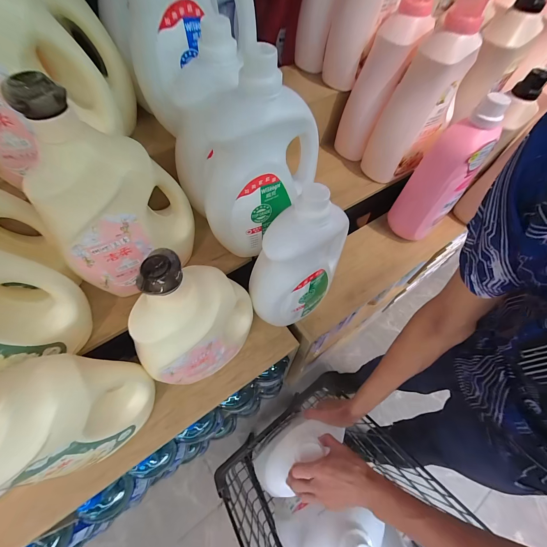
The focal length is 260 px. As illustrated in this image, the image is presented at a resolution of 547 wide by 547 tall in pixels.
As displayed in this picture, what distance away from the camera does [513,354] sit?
0.28 m

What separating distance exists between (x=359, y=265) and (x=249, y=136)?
512mm

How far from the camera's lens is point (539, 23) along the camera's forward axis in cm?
64.3

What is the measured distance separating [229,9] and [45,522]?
1.29m

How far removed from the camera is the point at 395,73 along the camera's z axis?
0.64 metres

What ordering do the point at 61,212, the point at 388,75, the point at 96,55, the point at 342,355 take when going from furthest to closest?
the point at 342,355
the point at 388,75
the point at 96,55
the point at 61,212

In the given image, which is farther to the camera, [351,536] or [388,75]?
[388,75]

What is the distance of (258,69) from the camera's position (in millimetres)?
326

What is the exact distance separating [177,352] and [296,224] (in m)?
0.27

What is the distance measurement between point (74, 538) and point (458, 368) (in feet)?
2.93

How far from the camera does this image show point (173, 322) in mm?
370

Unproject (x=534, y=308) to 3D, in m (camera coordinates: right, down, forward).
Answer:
(0.305, 0.041, 0.305)

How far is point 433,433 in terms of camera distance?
59.1cm

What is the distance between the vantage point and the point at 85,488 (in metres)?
0.49

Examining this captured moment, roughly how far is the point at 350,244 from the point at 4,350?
779mm

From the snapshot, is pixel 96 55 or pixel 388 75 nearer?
pixel 96 55

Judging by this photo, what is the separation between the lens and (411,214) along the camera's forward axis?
74.9 centimetres

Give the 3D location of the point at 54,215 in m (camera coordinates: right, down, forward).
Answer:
(-0.302, -0.079, 0.360)

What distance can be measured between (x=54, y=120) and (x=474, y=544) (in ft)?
2.28

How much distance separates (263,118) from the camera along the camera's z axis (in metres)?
0.37

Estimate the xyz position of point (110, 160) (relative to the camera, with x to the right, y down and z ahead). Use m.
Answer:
(-0.228, -0.158, 0.366)

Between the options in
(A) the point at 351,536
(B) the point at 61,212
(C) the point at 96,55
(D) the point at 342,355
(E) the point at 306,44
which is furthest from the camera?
(D) the point at 342,355

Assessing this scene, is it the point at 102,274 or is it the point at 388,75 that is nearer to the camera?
the point at 102,274
